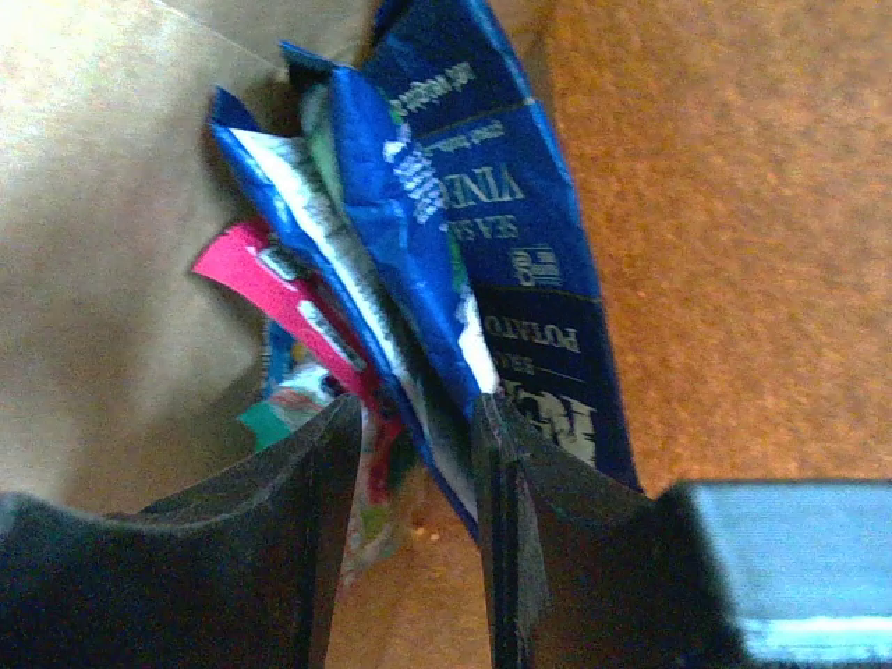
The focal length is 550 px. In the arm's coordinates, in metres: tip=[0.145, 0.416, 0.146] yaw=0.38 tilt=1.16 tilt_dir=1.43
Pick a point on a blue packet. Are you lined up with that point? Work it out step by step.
Blue packet: pixel (379, 173)
Going straight down, the gripper lands at: (229, 388)
Gap right in the image ≈ -0.018 m, after correcting for the viewing angle (in raw pixels, the point is right of the landing spot)
Gap up in the image ≈ 0.057 m
Image right, in the arm's axes = (cos(yaw), sin(yaw)) = (cos(0.38), sin(0.38)) = (0.929, 0.371)
Image up, in the arm's axes = (-sin(yaw), cos(yaw)) = (-0.371, 0.929)
Move = gap right × image right + gap up × image up = -0.018 × (0.929, 0.371) + 0.057 × (-0.371, 0.929) = (-0.038, 0.046) m
New position = tip + move = (0.145, 0.416) + (-0.038, 0.046) = (0.107, 0.462) m
Length of the move = √((-0.038)² + 0.046²) = 0.060 m
Lined up (within 0.02 m)? 0.060 ≥ 0.02, so no
